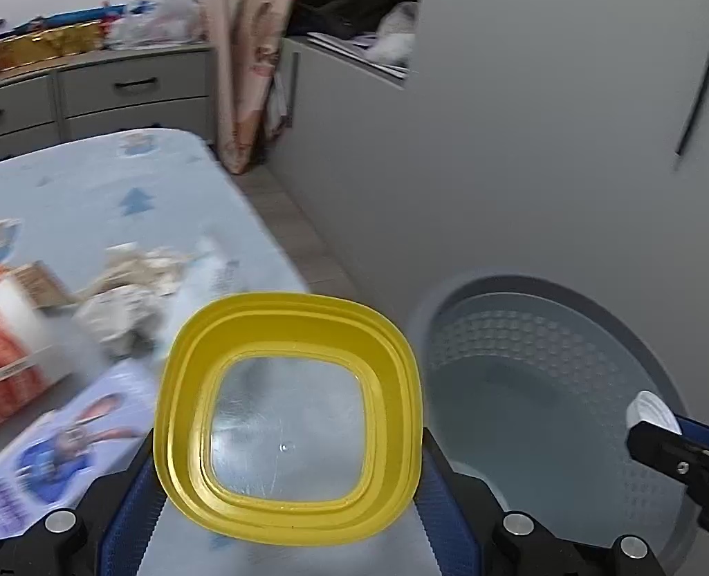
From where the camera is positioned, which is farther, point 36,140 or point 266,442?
point 36,140

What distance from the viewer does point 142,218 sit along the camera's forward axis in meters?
0.34

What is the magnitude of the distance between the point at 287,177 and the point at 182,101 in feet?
1.35

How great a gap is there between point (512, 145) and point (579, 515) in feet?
1.55

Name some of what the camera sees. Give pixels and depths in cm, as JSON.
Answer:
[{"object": "grey basket", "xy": [550, 380], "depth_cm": 38.0}, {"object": "grey wall", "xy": [598, 110], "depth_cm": 41.9}, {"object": "purple booklet", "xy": [59, 441], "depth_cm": 14.9}, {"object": "yellow plastic tub", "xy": [289, 417], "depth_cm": 22.5}]

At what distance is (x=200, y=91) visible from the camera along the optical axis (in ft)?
3.77

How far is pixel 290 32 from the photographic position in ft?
3.82

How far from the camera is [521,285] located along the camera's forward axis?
1.108 feet

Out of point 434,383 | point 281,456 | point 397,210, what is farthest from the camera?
point 397,210

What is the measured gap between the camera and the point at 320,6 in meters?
1.06

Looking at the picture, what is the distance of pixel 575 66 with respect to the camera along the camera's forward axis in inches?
16.81

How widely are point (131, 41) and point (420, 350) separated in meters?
1.29

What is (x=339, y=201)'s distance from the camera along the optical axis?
1.04 metres

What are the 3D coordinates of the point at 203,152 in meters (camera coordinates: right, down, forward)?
(-0.172, -0.165, 0.465)

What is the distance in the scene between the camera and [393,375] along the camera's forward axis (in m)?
0.12

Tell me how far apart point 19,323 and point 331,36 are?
1.18 meters

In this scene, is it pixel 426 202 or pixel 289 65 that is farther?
pixel 289 65

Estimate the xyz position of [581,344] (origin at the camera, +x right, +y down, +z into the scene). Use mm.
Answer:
(211, 45, 351)
